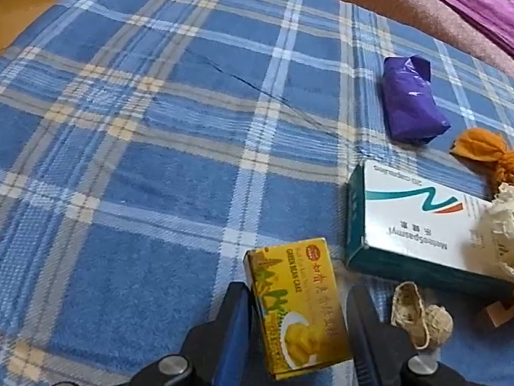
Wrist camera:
The estimated width of the small yellow cake box near column 298, row 304 is 25 millimetres.
Comparing the white-teal medicine box near column 407, row 231 and the small yellow cake box near column 298, row 304, the smaller distance from the camera belongs to the small yellow cake box.
The camera's distance to the blue plaid tablecloth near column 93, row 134 comes out to 159 millimetres.
